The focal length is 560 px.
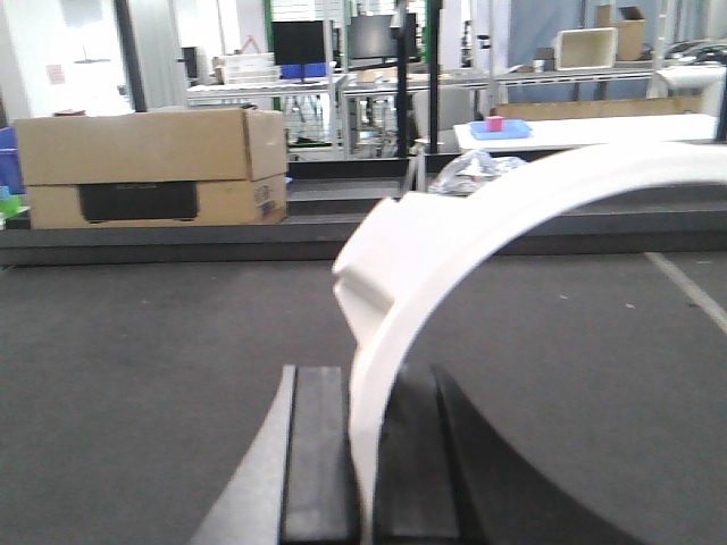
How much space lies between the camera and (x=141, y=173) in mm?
1057

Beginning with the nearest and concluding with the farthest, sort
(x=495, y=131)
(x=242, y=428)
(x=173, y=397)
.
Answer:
(x=242, y=428) → (x=173, y=397) → (x=495, y=131)

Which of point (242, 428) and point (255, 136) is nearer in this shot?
point (242, 428)

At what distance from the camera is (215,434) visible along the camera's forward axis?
631 millimetres

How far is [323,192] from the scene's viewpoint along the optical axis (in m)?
1.705

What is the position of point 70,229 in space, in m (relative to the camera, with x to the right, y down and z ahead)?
(-0.558, -0.047, 1.086)

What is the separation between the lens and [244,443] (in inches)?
24.16

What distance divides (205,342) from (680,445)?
0.604 meters

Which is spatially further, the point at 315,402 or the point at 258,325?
the point at 258,325

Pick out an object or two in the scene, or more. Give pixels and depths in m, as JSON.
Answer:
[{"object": "small pink block", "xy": [494, 122], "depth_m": 2.150}]

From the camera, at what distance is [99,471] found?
0.591 metres

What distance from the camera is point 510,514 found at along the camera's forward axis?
0.068 meters

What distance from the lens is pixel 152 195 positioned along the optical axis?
3.515 ft

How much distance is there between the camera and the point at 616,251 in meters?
0.993

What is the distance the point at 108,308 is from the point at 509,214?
3.180 feet

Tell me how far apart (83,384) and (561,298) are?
2.254 ft

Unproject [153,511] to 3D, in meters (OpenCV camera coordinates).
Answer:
(-0.197, 0.244, 0.537)

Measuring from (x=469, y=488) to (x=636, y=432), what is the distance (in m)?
0.604
